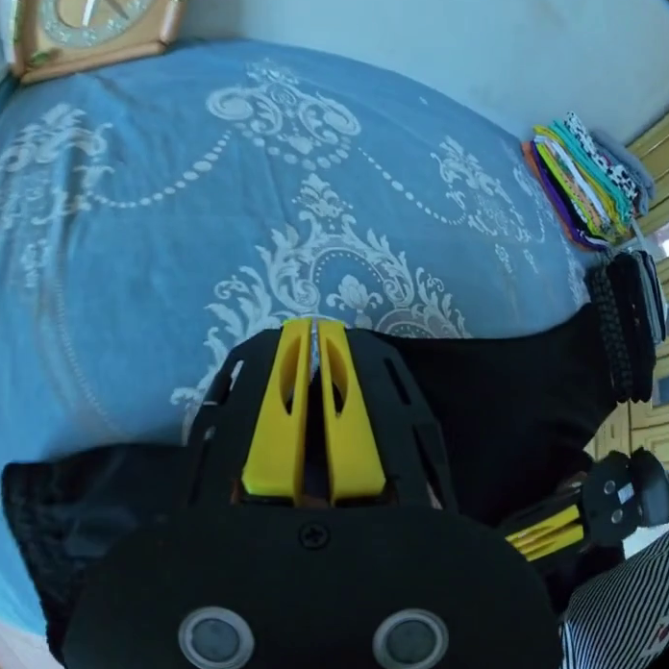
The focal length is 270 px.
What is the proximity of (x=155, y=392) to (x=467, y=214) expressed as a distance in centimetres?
67.9

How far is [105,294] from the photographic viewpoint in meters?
0.250

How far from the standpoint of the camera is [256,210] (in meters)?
0.355

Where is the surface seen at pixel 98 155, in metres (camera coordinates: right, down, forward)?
(-0.381, -0.298, 0.276)

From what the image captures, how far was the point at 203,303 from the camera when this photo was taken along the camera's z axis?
0.296 meters

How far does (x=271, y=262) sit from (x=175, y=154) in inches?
10.18

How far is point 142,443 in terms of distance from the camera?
0.228 metres

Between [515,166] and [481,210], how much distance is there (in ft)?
1.896

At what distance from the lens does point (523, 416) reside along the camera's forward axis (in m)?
0.413

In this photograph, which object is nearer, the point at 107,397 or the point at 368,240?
the point at 107,397

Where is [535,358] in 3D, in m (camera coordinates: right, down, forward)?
(0.417, 0.048, 0.475)

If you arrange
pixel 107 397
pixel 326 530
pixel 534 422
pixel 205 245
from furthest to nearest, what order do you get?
1. pixel 534 422
2. pixel 205 245
3. pixel 107 397
4. pixel 326 530

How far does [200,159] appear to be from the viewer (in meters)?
0.344

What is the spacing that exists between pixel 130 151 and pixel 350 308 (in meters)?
0.443

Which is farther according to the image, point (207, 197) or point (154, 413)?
point (207, 197)

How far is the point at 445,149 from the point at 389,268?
1.658ft

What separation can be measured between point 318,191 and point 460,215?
0.339 metres

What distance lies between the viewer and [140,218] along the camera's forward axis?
0.288m

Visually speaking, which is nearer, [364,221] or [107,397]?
[107,397]

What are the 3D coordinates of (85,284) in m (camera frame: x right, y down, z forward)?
(-0.304, -0.063, 0.241)

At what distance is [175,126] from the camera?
34.1 cm

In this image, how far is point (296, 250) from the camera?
362mm

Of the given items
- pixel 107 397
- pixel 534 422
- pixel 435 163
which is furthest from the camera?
pixel 435 163
